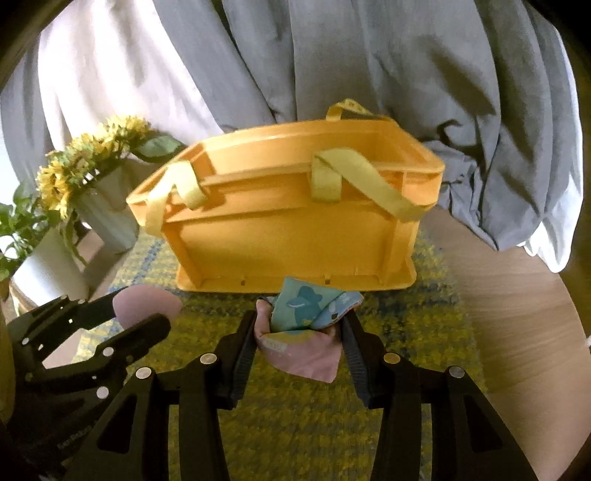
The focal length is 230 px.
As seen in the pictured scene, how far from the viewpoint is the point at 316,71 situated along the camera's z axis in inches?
10.01

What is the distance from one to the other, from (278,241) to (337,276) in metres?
0.075

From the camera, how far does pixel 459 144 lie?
0.291 meters

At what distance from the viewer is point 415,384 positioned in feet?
0.189

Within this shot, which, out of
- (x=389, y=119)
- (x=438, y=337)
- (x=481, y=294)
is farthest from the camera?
(x=389, y=119)

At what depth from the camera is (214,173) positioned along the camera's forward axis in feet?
1.067

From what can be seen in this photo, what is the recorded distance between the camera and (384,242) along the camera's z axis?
0.656 ft

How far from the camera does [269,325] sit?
106 millimetres

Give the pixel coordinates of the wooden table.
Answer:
(516, 333)

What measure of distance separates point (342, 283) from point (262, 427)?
16.0 cm

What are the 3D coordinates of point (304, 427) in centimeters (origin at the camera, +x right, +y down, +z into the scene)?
(0.4, 13.8, 14.4)

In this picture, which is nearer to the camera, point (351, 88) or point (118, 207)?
point (351, 88)

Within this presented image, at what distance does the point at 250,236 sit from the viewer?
0.677 ft

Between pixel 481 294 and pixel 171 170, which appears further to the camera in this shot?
pixel 481 294

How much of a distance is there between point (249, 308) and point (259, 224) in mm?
96

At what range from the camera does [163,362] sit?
0.195 m

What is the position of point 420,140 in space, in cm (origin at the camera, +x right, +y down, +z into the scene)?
(22.7, -21.4, 34.4)

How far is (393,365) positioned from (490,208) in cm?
34.4
